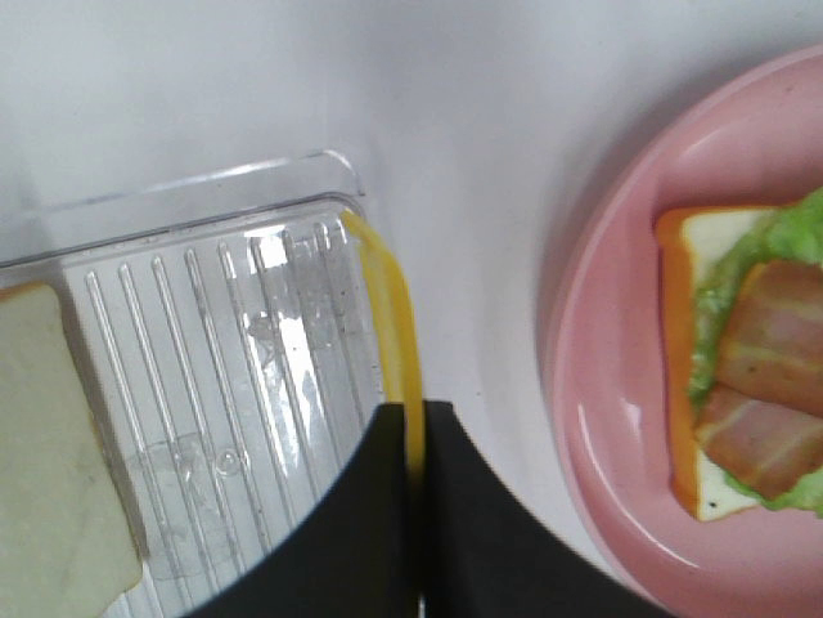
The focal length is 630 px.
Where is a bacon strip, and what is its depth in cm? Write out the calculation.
Pixel: (767, 444)
Endpoints: (746, 484), (773, 403)
Size in pixels = sqrt((773 - 746)^2 + (484 - 403)^2) = 85 px
Actual size: about 3.0 cm
Distance from the camera = focal length * actual size / size in pixels = 630 * 3.0 / 85 = 22.2 cm
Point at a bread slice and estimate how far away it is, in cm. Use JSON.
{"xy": [70, 559], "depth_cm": 18.9}
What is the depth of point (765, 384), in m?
0.208
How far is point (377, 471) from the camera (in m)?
0.090
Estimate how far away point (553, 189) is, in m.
0.226
